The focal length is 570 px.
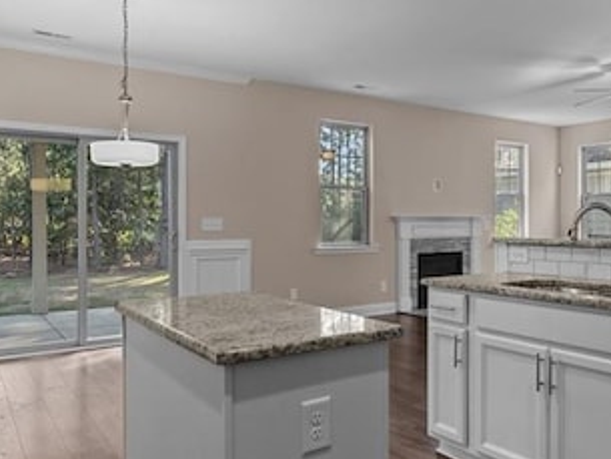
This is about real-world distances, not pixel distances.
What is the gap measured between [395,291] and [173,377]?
233 inches

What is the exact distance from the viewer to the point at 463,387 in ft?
8.72

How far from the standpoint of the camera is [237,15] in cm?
436

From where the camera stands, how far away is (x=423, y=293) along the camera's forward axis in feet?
24.0

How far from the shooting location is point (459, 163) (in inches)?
312

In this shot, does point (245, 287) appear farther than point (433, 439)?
Yes

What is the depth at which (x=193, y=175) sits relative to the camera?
19.6ft

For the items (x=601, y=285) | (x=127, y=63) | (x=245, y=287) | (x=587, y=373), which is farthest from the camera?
(x=245, y=287)

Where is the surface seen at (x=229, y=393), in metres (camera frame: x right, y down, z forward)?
(-0.16, 0.36, 1.31)

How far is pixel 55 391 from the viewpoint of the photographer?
423 centimetres

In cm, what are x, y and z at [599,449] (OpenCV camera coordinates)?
(111, 83, 206)

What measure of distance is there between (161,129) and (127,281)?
4.94 ft

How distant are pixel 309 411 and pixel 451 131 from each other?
7008 millimetres

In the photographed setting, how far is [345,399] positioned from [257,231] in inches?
195

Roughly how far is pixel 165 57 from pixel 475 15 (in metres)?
2.93

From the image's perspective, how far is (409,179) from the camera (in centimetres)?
747

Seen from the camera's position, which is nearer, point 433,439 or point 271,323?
point 271,323

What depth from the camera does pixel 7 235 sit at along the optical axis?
5289 millimetres

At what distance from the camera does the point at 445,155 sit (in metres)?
7.79

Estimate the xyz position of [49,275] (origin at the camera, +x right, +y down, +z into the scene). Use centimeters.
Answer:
(-224, 41, 543)

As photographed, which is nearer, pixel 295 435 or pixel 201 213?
pixel 295 435

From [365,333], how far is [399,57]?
176 inches

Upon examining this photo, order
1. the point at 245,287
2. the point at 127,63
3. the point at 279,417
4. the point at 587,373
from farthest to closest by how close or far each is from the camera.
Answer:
1. the point at 245,287
2. the point at 127,63
3. the point at 587,373
4. the point at 279,417
